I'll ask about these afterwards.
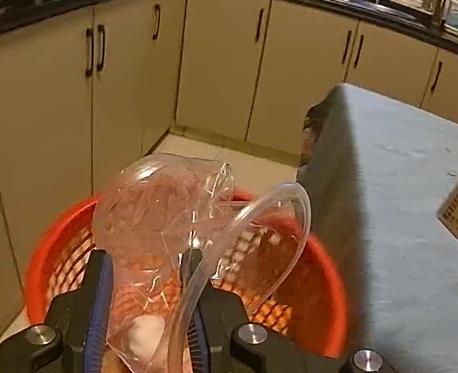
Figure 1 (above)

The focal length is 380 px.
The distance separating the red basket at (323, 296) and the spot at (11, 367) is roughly 8.9 in.
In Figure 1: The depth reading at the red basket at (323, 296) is 10.1 in.
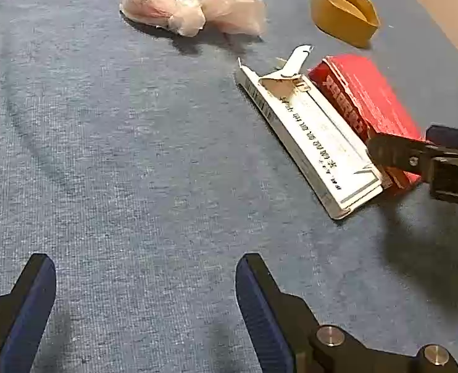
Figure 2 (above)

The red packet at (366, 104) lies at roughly 9.9 in from the camera.
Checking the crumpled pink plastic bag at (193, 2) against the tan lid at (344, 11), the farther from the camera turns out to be the tan lid.
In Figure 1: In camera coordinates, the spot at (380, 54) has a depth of 56.1 in.
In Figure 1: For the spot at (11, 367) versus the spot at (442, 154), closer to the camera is the spot at (11, 367).
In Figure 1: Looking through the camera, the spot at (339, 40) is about 56.4 in away.
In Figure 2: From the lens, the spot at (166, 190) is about 7.5 in away.
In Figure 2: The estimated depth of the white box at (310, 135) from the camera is 9.0 in.
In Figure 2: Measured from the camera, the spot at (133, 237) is 6.8 in away.
